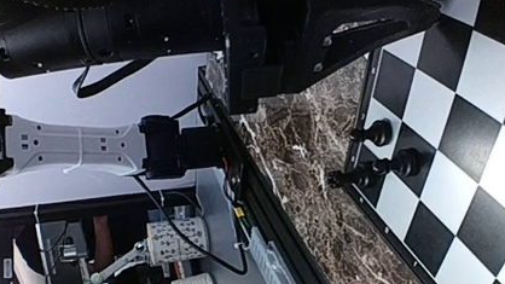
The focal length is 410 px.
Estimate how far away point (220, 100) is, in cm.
64.5
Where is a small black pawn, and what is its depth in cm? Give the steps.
Pixel: (377, 132)
Endpoints: (350, 132), (392, 132)
Apparent size = 392 − 350 = 42 px
Real size ≈ 2.5 cm
Depth = focal length × real size ÷ apparent size = 410 × 2.5 ÷ 42 = 24.4 cm
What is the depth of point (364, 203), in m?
0.270
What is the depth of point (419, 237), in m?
0.219
